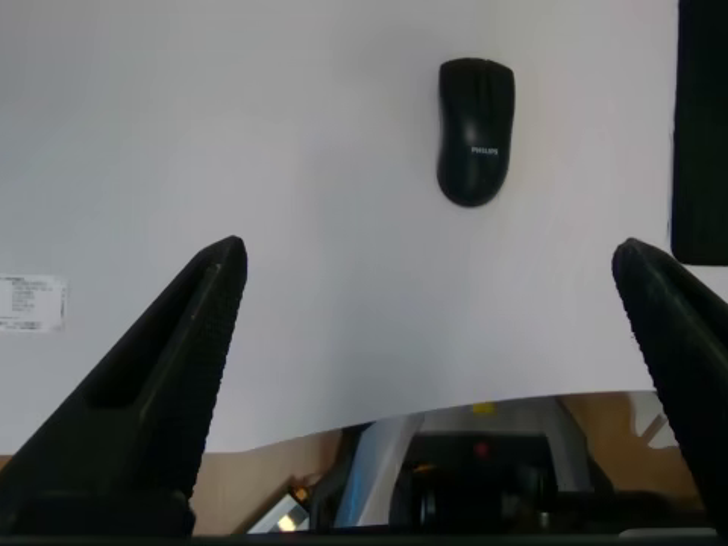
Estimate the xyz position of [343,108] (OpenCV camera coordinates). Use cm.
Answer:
(-1.5, -12.5, 37.3)

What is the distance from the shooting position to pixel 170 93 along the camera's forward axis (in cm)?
35.9

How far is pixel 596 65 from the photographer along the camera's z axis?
0.397 meters

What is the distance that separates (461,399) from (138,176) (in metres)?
0.293

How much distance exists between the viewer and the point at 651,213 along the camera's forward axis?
40.5cm

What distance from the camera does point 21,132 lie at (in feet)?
1.142

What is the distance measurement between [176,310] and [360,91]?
31.7 centimetres

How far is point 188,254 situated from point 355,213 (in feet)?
0.410

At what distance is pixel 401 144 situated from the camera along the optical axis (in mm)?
379

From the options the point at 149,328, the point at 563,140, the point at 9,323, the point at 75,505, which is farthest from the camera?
the point at 563,140

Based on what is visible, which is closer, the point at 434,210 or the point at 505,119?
the point at 505,119

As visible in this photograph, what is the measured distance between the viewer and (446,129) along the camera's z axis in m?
0.362

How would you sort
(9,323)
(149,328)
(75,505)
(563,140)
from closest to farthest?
(75,505) < (149,328) < (9,323) < (563,140)

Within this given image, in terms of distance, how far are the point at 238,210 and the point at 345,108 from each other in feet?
0.364

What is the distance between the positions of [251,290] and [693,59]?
42.2 centimetres

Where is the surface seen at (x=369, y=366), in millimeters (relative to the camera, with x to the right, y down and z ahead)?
(5, 71, 376)

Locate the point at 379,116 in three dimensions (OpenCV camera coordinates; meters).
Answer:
(0.013, -0.121, 0.377)

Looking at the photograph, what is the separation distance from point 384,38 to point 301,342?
0.241 meters

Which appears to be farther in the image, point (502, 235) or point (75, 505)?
point (502, 235)

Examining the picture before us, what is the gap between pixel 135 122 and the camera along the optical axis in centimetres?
35.6

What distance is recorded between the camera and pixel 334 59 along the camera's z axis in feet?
1.222

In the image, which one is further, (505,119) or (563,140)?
(563,140)

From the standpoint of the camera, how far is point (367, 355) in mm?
376
